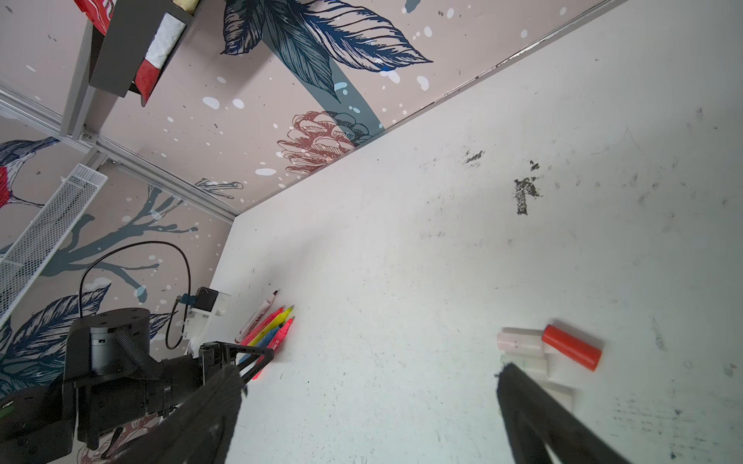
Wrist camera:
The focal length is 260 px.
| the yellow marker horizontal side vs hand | left |
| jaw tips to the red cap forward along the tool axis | 7.8 cm |
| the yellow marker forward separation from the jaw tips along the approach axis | 29.4 cm |
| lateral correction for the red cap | right: 17.0 cm |
